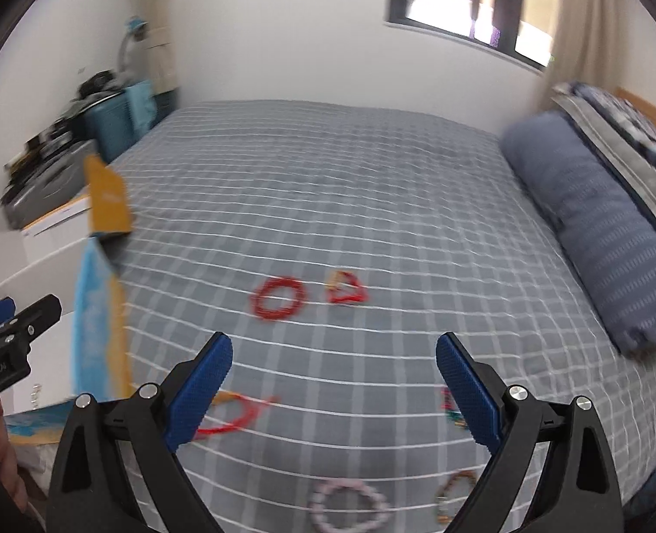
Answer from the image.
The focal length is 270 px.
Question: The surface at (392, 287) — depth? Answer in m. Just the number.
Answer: 0.397

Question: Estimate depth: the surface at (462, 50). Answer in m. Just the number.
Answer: 0.700

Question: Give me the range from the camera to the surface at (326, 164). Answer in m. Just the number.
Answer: 0.689

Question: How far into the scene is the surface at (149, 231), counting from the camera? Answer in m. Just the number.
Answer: 0.470

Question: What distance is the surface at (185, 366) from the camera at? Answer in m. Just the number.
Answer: 0.081

